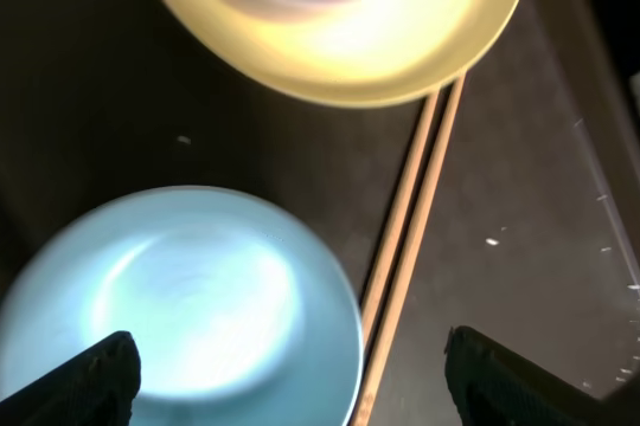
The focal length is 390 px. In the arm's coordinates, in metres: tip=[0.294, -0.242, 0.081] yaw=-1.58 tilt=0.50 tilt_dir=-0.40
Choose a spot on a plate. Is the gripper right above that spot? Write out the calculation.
Plate: at (189, 266)
Going straight down, the gripper lands at: (248, 288)
Error right in the image ≈ -0.027 m
Error up in the image ≈ 0.011 m
Image right, in the arm's axes = (cos(yaw), sin(yaw)) = (cos(-1.58), sin(-1.58)) = (-0.009, -1.000)
Image up, in the arm's axes = (-sin(yaw), cos(yaw)) = (1.000, -0.009)
Move = error right * image right + error up * image up = -0.027 * (-0.009, -1.000) + 0.011 * (1.000, -0.009) = (0.011, 0.027) m
Target = tip + move = (0.294, -0.242) + (0.011, 0.027) = (0.305, -0.215) m
Distance to move = sqrt(0.011^2 + 0.027^2) = 0.029 m
Lined up (within 0.02 m)? 0.029 >= 0.02, so no
